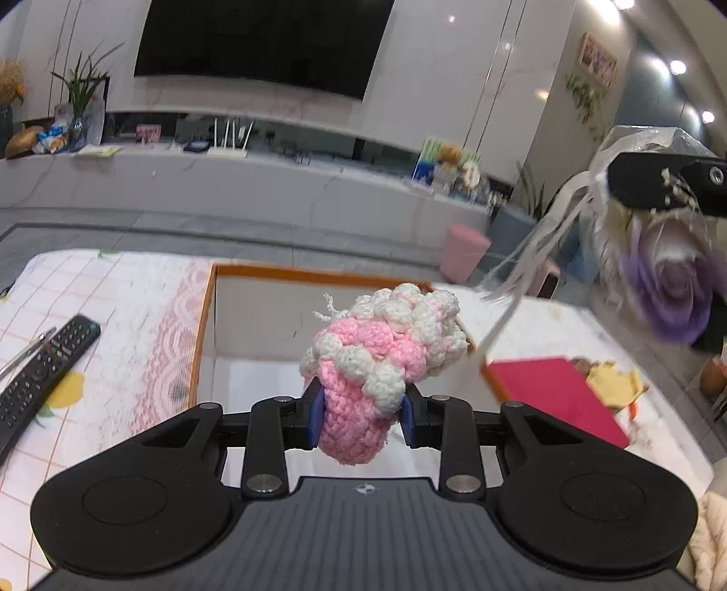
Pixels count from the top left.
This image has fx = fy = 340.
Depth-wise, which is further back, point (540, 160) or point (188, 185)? Point (540, 160).
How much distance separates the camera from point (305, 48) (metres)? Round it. Roughly 1.2 m.
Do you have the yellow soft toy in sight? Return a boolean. True
